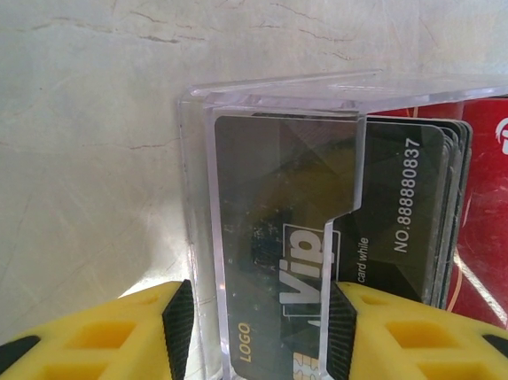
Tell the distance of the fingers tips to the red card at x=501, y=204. The straight-line distance between the gripper tips and the red card at x=501, y=204 is 0.081 m.
